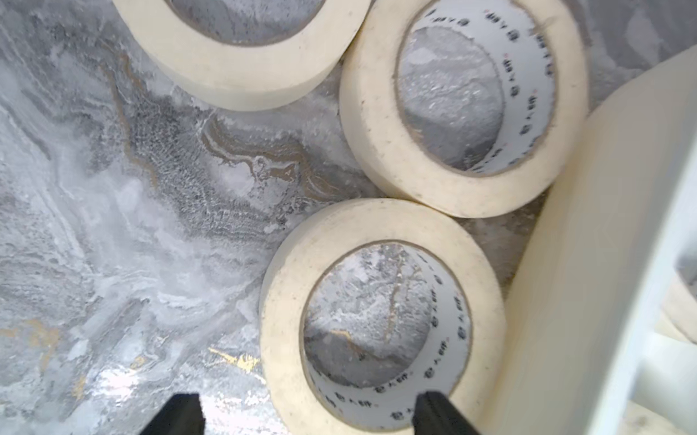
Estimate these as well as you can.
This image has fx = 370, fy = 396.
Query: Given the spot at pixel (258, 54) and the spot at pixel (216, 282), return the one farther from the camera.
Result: spot at pixel (216, 282)
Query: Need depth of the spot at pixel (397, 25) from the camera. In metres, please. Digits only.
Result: 0.165
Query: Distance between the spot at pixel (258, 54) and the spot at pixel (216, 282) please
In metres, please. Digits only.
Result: 0.104
